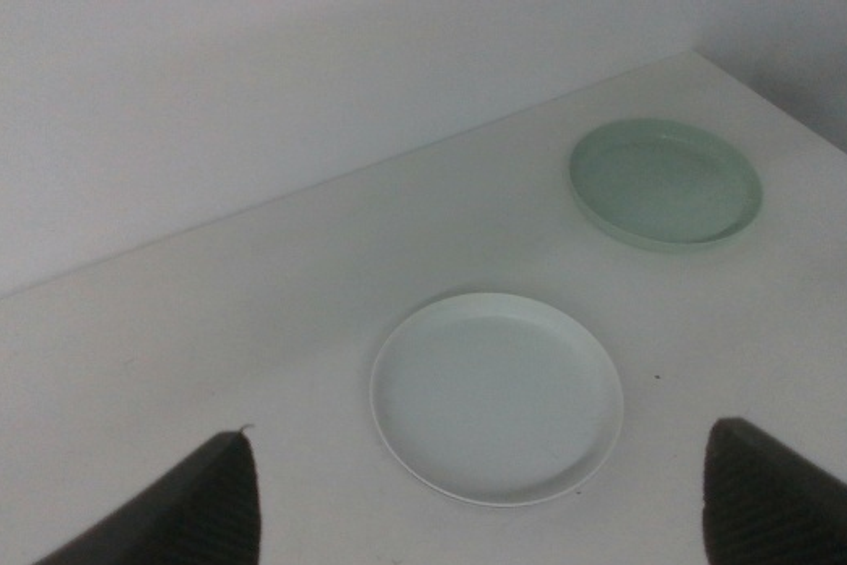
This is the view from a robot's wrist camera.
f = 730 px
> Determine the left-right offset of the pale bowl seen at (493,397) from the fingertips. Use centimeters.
2.4 to the right
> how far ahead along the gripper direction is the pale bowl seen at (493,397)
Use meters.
0.390
